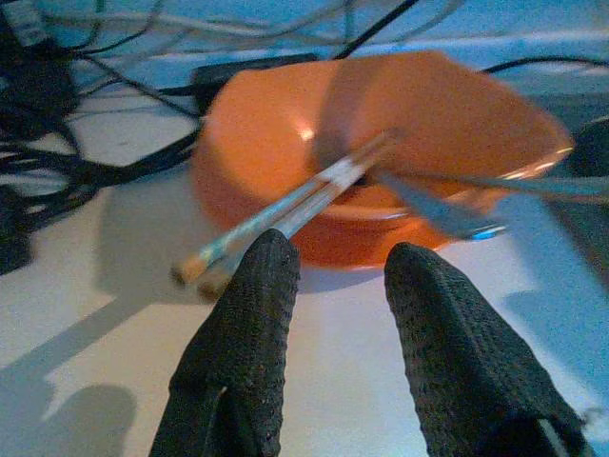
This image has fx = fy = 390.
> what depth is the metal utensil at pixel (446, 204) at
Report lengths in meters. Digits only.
0.148
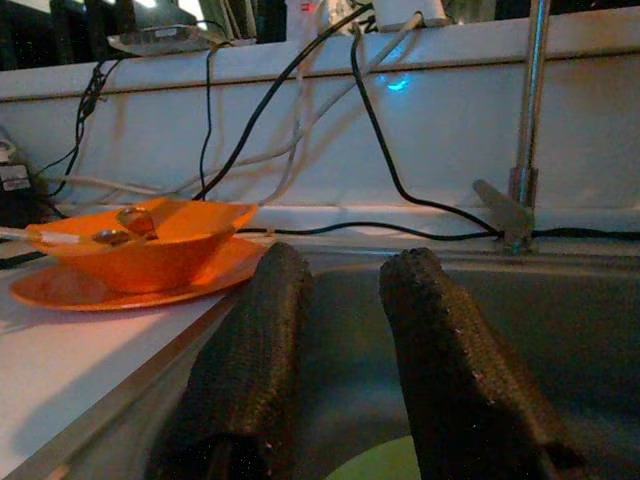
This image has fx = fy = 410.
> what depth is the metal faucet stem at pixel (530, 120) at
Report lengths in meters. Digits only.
0.377
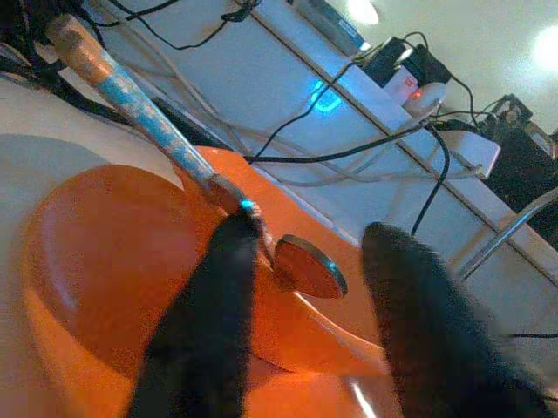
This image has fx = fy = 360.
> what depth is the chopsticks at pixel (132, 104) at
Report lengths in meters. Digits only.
0.084
